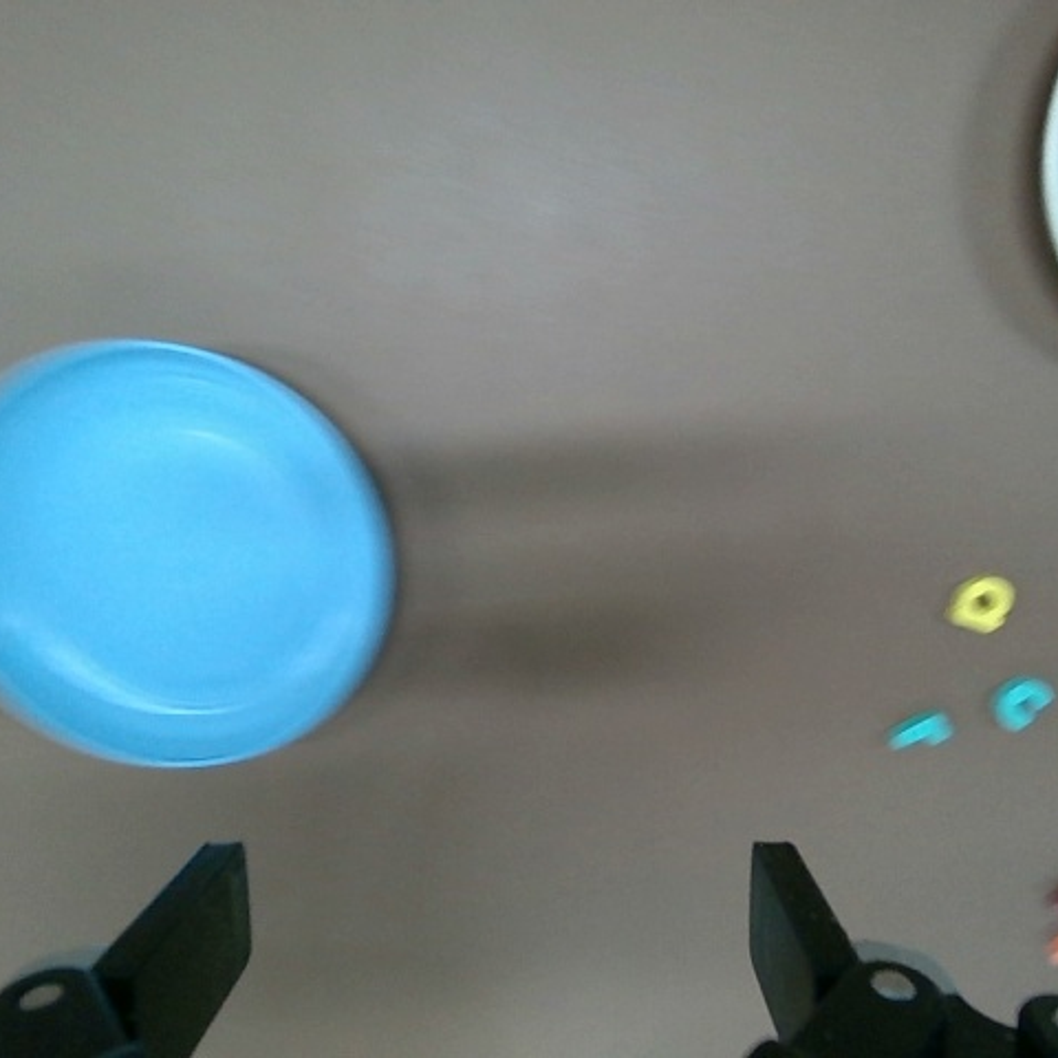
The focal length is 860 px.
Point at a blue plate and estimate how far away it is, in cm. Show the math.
Pixel: (155, 541)
Endpoints: (155, 342), (155, 763)
Span in the image = 763 - 342 = 421 px
Real span ≈ 19.6 cm
Depth = focal length × real span / span in the image = 860 × 19.6 / 421 = 40.0 cm
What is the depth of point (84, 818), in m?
0.433
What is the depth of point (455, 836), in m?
0.446
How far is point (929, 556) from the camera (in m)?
0.424
